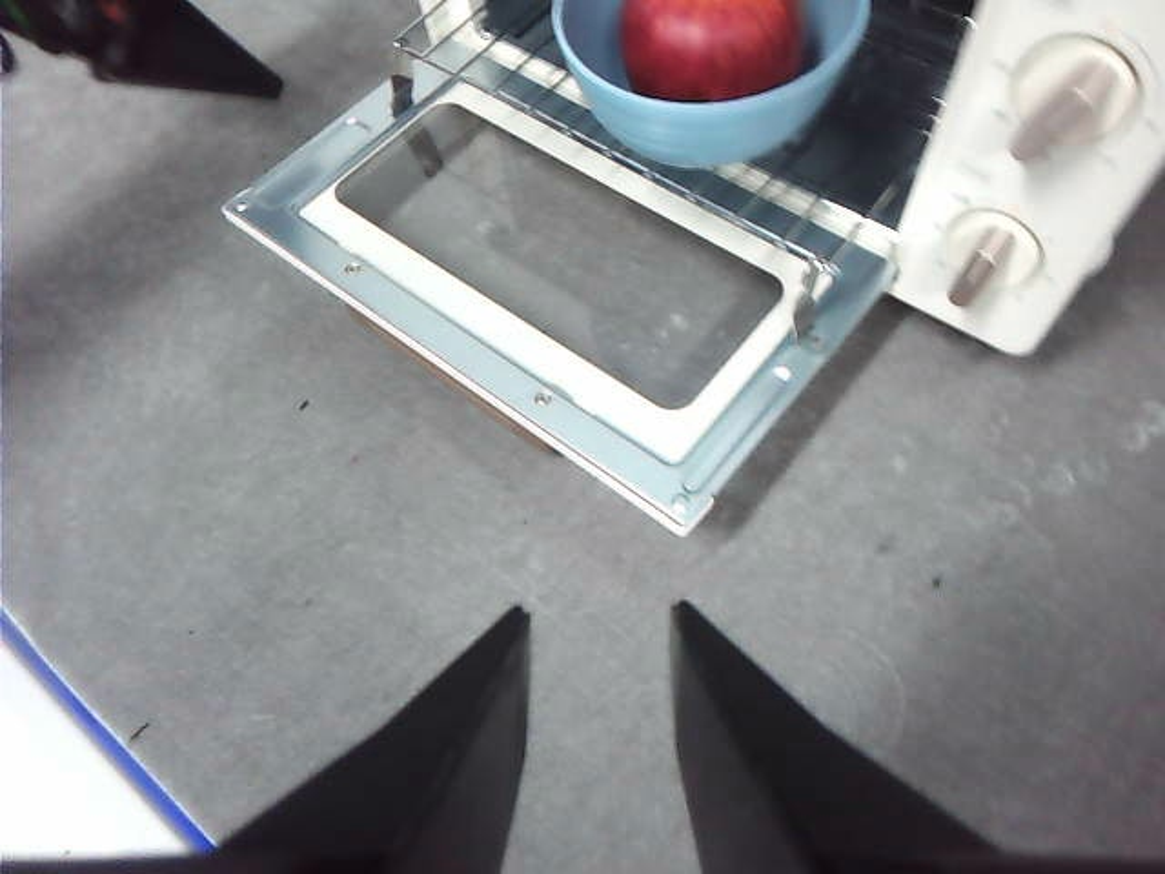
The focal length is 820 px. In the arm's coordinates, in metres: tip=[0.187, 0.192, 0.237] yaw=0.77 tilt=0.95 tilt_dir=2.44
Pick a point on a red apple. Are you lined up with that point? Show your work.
Red apple: pixel (688, 50)
Going straight down, the gripper lands at: (669, 831)
Error right in the image ~ 0.024 m
Error up in the image ~ 0.256 m
Image right, in the arm's axes = (cos(yaw), sin(yaw)) = (cos(0.77), sin(0.77)) = (0.718, 0.696)
Image up, in the arm's axes = (-sin(yaw), cos(yaw)) = (-0.696, 0.718)
Move = error right * image right + error up * image up = 0.024 * (0.718, 0.696) + 0.256 * (-0.696, 0.718) = (-0.161, 0.201) m
Goal = tip + move = (0.187, 0.192) + (-0.161, 0.201) = (0.026, 0.393) m
Distance to move = sqrt((-0.161)**2 + 0.201**2) = 0.258 m
Lined up (within 0.02 m)? 0.258 >= 0.02, so no
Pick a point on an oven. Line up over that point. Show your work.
Oven: pixel (641, 310)
Going straight down, the gripper lands at: (669, 831)
Error right in the image ~ -0.004 m
Error up in the image ~ 0.239 m
Image right, in the arm's axes = (cos(yaw), sin(yaw)) = (cos(0.77), sin(0.77)) = (0.718, 0.696)
Image up, in the arm's axes = (-sin(yaw), cos(yaw)) = (-0.696, 0.718)
Move = error right * image right + error up * image up = -0.004 * (0.718, 0.696) + 0.239 * (-0.696, 0.718) = (-0.169, 0.169) m
Goal = tip + move = (0.187, 0.192) + (-0.169, 0.169) = (0.018, 0.361) m
Distance to move = sqrt((-0.169)**2 + 0.169**2) = 0.239 m
Already lined up (within 0.02 m)? 0.239 >= 0.02, so no
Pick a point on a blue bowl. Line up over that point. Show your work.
Blue bowl: pixel (685, 135)
Going straight down, the gripper lands at: (669, 831)
Error right in the image ~ 0.021 m
Error up in the image ~ 0.224 m
Image right, in the arm's axes = (cos(yaw), sin(yaw)) = (cos(0.77), sin(0.77)) = (0.718, 0.696)
Image up, in the arm's axes = (-sin(yaw), cos(yaw)) = (-0.696, 0.718)
Move = error right * image right + error up * image up = 0.021 * (0.718, 0.696) + 0.224 * (-0.696, 0.718) = (-0.141, 0.175) m
Goal = tip + move = (0.187, 0.192) + (-0.141, 0.175) = (0.046, 0.367) m
Distance to move = sqrt((-0.141)**2 + 0.175**2) = 0.225 m
Already lined up (within 0.02 m)? 0.225 >= 0.02, so no
